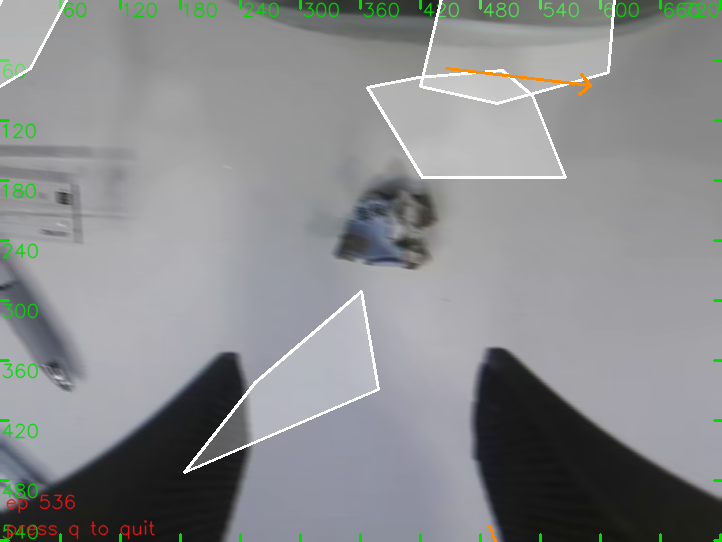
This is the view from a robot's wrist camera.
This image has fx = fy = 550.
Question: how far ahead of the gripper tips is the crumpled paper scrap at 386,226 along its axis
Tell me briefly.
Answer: It's 11.2 centimeters.

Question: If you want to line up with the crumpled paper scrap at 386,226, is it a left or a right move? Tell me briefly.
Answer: Going by the photo, right.

